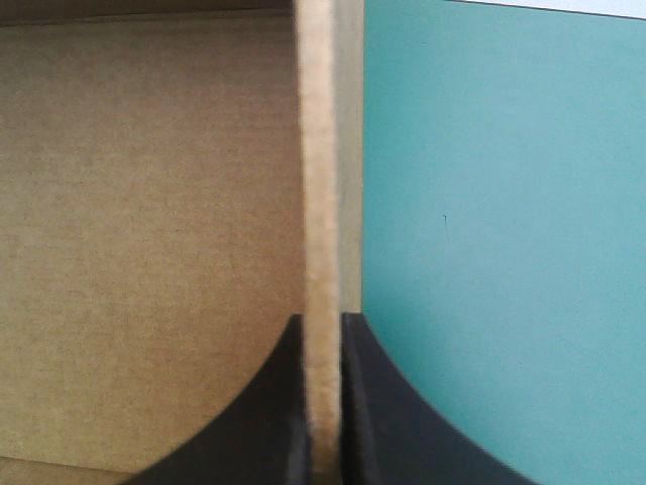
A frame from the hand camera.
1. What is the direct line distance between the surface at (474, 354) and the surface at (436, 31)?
roughly 294 mm
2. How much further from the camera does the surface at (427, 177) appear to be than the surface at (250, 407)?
roughly 348 mm
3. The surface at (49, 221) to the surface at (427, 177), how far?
roughly 306 mm
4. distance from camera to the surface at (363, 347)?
roughly 100 mm
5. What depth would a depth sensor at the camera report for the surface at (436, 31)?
roughly 473 mm
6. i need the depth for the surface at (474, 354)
roughly 372 mm
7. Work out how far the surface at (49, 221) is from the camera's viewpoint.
roughly 193 mm
